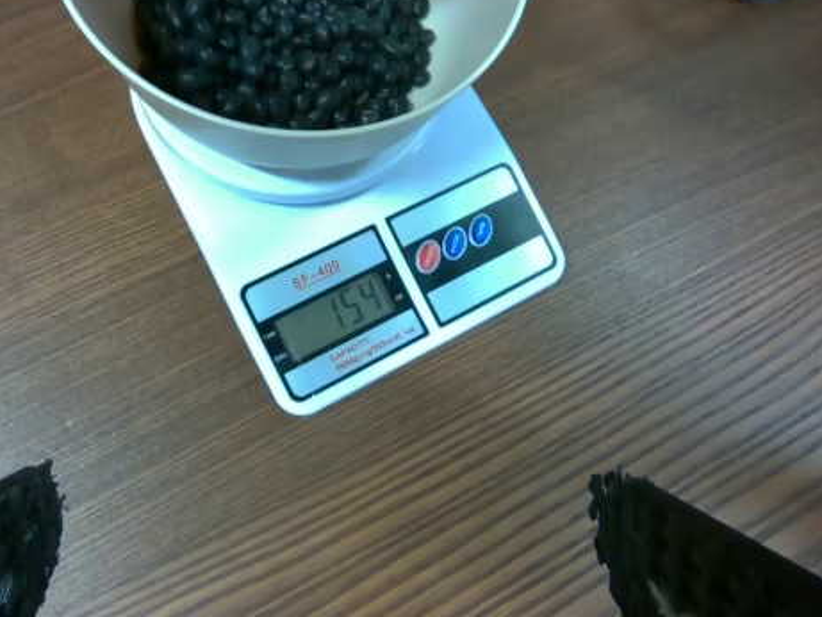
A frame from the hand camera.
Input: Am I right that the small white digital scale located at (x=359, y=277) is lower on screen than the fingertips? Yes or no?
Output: no
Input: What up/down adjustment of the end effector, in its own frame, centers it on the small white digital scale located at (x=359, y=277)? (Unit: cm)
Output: down: 3 cm
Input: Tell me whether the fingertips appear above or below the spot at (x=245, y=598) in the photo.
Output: above
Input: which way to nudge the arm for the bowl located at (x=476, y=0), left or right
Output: right
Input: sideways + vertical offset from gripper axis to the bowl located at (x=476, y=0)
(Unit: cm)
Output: right: 5 cm, then up: 8 cm
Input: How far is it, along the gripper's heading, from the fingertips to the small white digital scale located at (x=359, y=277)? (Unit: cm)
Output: 16 cm
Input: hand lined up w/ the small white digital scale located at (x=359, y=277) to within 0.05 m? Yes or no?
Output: yes
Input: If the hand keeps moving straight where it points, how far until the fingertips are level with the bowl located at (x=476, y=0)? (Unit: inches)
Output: 8 in
